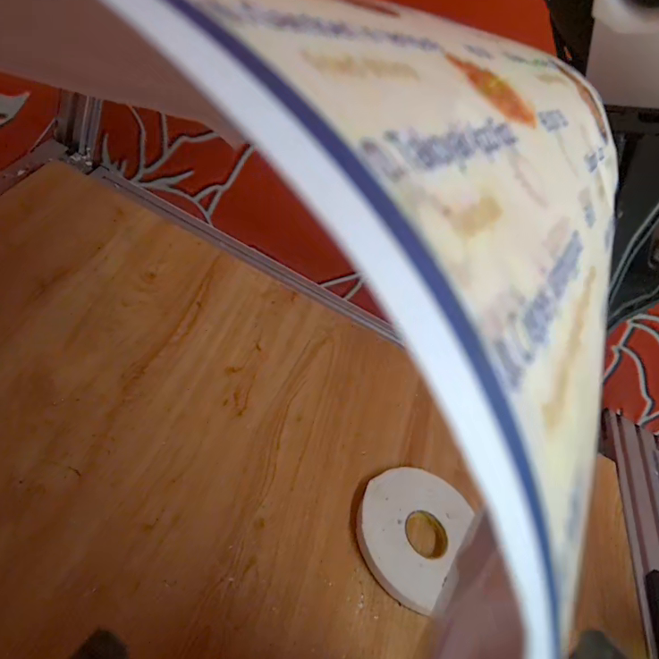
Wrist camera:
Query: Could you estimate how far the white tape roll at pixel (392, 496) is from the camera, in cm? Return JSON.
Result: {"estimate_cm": 52.9}
